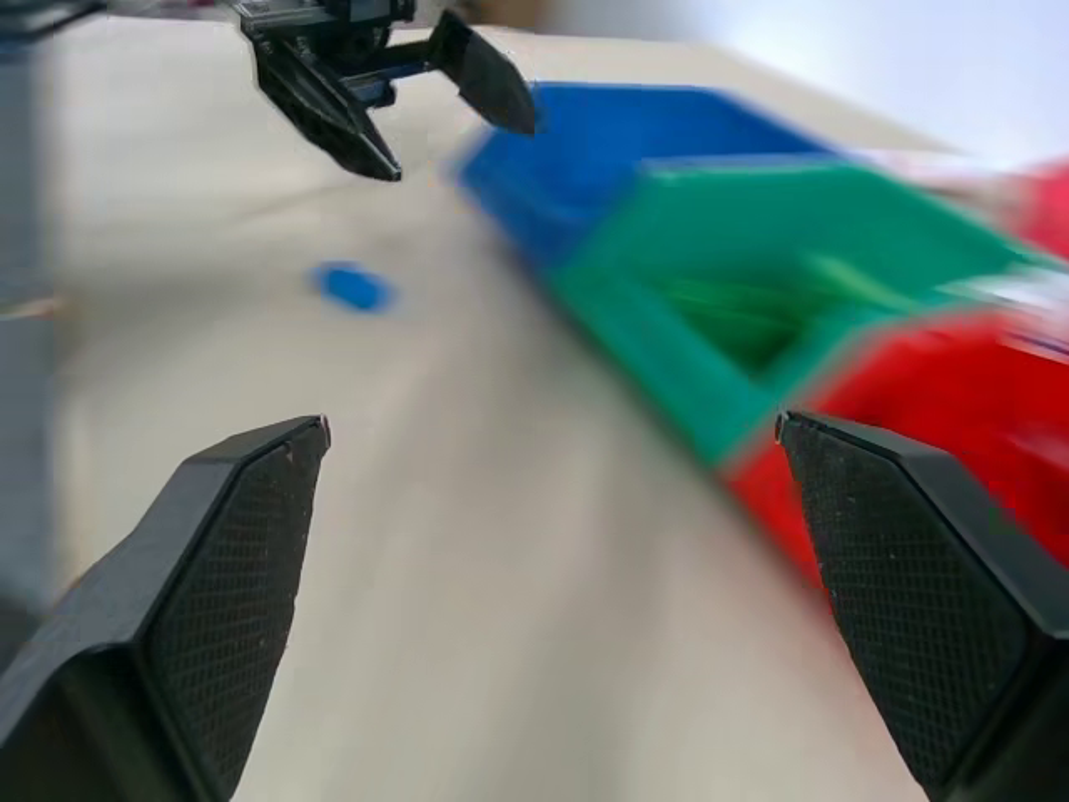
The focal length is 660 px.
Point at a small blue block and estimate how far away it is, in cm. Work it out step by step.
Position in the image: (343, 283)
Edge pixels: (317, 267), (390, 301)
Apparent size = √((390 - 317)² + (301 - 267)²) = 81 px
Physical size ≈ 3.6 cm
Depth = focal length × physical size / apparent size = 660 × 3.6 / 81 = 29.3 cm
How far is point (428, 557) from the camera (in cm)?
20.7
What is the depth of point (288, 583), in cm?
8.4
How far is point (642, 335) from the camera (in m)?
0.255
